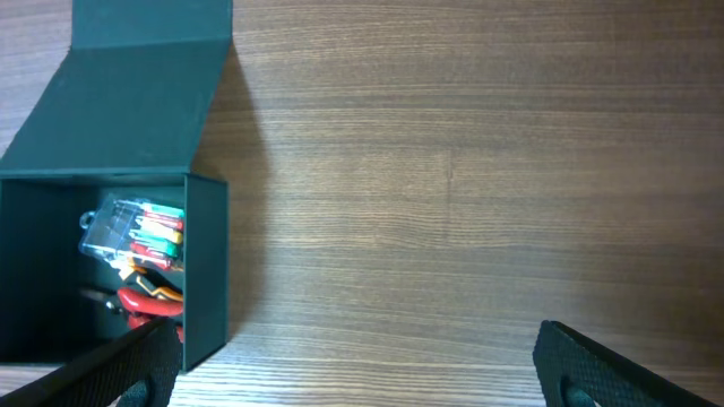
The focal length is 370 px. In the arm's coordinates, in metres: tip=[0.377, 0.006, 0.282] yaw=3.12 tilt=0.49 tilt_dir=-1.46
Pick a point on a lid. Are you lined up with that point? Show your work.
Lid: pixel (114, 123)
Going straight down, the gripper lands at: (379, 252)
Gap right in the image ≈ -0.264 m
Gap up in the image ≈ 0.127 m
Image right, in the arm's axes = (cos(yaw), sin(yaw)) = (cos(3.12), sin(3.12)) = (-1.000, 0.022)
Image up, in the arm's axes = (-sin(yaw), cos(yaw)) = (-0.022, -1.000)
Move = gap right × image right + gap up × image up = -0.264 × (-1.000, 0.022) + 0.127 × (-0.022, -1.000) = (0.261, -0.133) m
Target = tip + move = (0.377, 0.006) + (0.261, -0.133) = (0.638, -0.127) m
Distance to move = √(0.261² + (-0.133)²) = 0.293 m
Lined up (within 0.02 m)? 0.293 ≥ 0.02, so no
